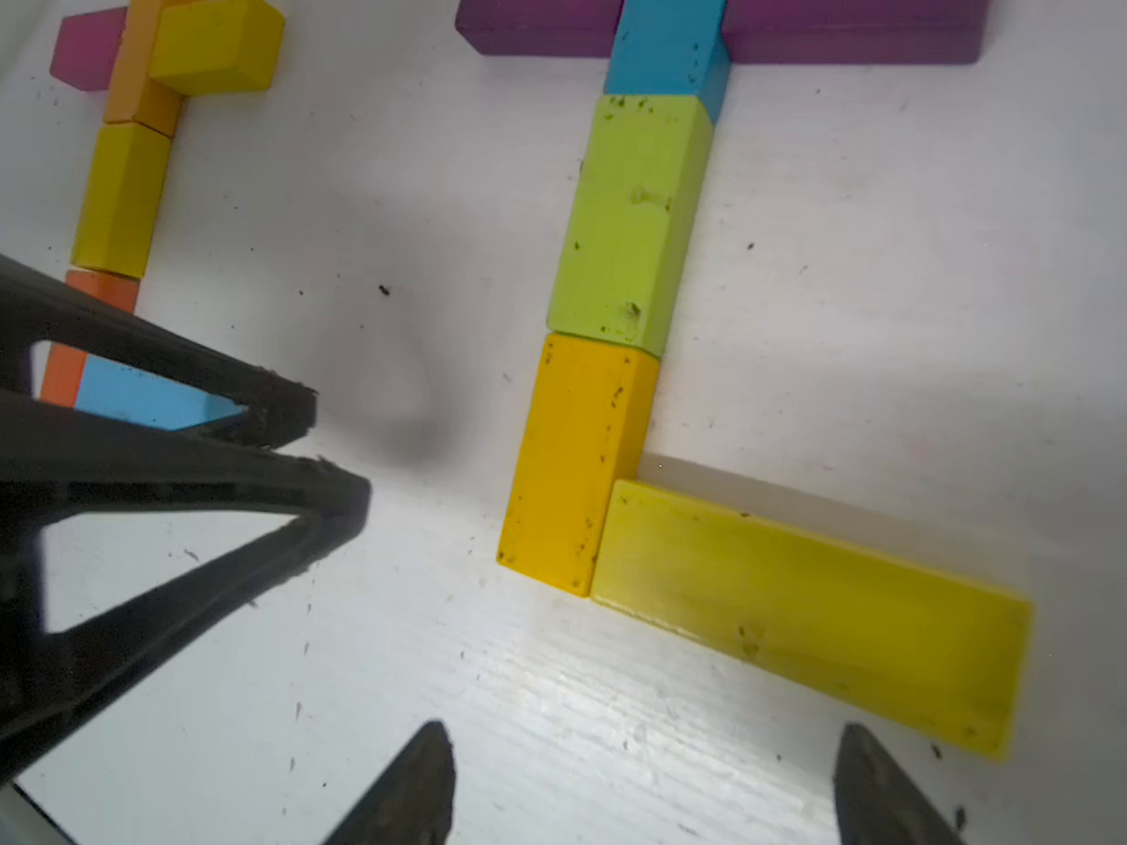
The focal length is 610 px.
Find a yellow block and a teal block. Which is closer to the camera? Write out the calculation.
Yellow block: at (900, 638), depth ≈ 12.2 cm
Teal block: at (669, 57), depth ≈ 15.8 cm
Depths: 12.2 < 15.8
Closer to the camera: yellow block
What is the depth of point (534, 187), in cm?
18.8
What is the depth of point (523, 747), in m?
0.168
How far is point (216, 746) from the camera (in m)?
0.217
